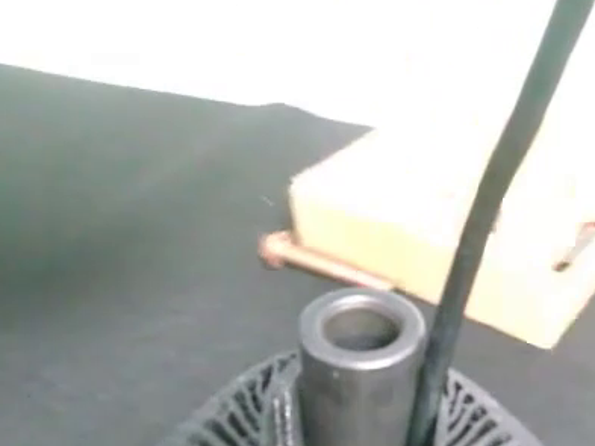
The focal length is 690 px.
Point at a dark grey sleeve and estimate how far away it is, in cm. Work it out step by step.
Location: (352, 445)
Opposite edges: (299, 400), (413, 406)
Span in the image = sqrt((413 - 299)^2 + (406 - 400)^2) = 114 px
True span ≈ 1.9 cm
Depth = focal length * true span / span in the image = 690 * 1.9 / 114 = 11.5 cm
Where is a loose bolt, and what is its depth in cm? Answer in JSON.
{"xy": [327, 265], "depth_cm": 35.8}
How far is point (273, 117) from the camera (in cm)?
54.6
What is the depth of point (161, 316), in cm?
34.3
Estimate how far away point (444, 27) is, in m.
0.467
